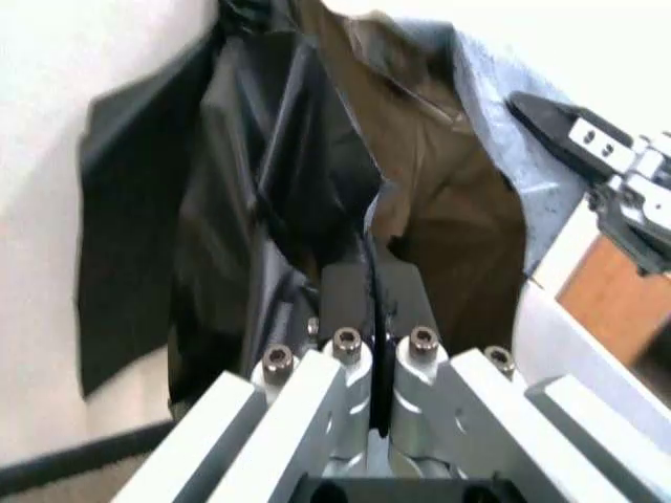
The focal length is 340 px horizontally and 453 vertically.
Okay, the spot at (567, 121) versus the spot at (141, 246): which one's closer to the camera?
The spot at (567, 121)
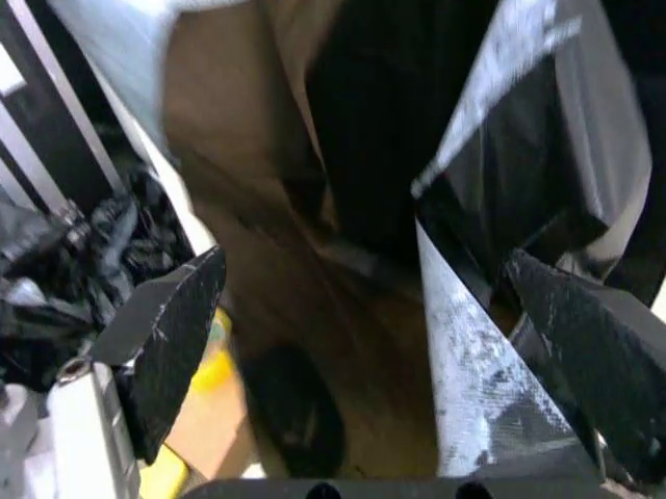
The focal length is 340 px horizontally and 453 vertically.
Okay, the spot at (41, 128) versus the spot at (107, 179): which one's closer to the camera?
The spot at (41, 128)
